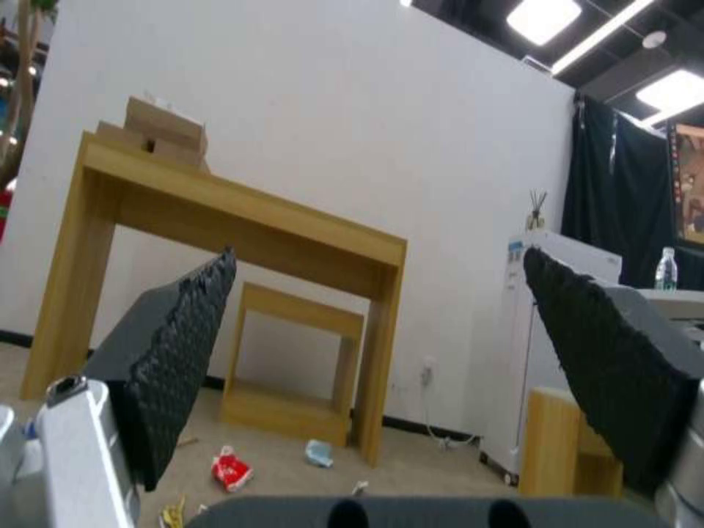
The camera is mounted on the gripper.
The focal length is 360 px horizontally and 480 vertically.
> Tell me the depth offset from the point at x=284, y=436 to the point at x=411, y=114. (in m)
0.76
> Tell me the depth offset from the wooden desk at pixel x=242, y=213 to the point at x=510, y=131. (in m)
1.05
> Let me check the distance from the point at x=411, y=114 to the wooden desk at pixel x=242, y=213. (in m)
1.33
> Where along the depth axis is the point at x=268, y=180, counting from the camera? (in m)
2.09
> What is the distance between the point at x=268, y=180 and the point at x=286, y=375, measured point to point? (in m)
0.86
